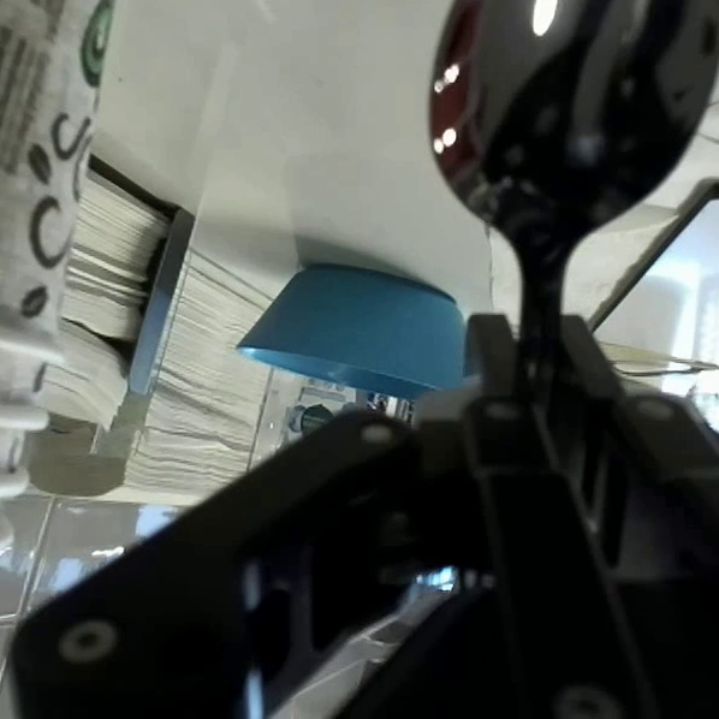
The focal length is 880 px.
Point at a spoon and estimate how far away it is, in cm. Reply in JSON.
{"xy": [578, 59], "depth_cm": 13.4}
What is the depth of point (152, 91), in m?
0.345
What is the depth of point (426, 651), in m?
0.086
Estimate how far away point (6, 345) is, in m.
0.149
